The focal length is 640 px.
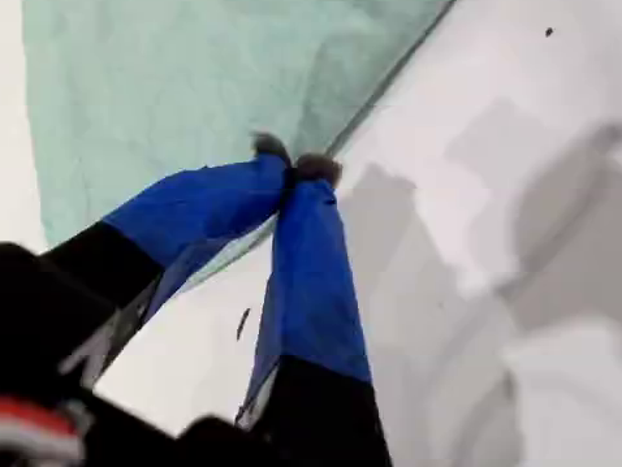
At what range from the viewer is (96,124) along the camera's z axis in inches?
10.76

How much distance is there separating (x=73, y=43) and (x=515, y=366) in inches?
8.95

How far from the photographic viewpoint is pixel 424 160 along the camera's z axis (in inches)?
8.08

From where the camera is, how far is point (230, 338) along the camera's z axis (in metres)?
0.248

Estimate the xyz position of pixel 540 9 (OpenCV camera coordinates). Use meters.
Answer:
(0.066, -0.064, 0.187)

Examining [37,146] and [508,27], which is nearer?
[508,27]

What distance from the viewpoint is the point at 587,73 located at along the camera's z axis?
18.1 cm

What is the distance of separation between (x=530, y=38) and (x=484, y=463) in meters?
0.127

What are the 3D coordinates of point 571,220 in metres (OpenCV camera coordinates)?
(0.074, -0.004, 0.185)

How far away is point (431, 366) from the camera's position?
0.203 m

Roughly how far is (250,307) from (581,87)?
135mm

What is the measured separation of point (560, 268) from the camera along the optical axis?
0.186 meters

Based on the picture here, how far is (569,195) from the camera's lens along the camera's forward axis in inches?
7.29

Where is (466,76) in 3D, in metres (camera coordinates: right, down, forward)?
(0.048, -0.049, 0.200)

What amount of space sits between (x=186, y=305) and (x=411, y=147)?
0.114 metres

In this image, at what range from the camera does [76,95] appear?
28.1cm

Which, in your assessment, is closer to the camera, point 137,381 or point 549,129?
point 549,129

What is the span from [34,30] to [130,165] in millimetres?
99

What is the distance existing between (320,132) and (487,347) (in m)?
0.087

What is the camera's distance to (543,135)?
0.188 m
